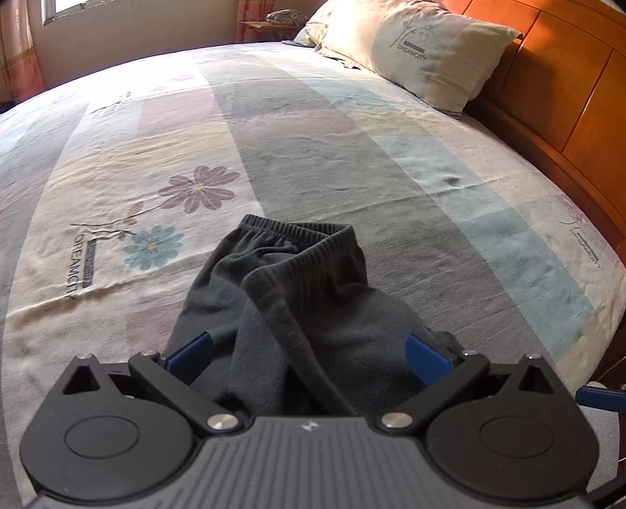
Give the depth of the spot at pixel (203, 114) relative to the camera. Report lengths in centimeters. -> 51.4
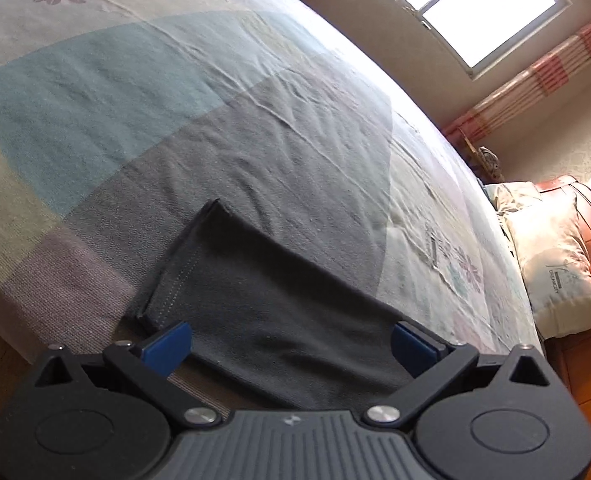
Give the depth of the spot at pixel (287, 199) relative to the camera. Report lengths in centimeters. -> 27.8
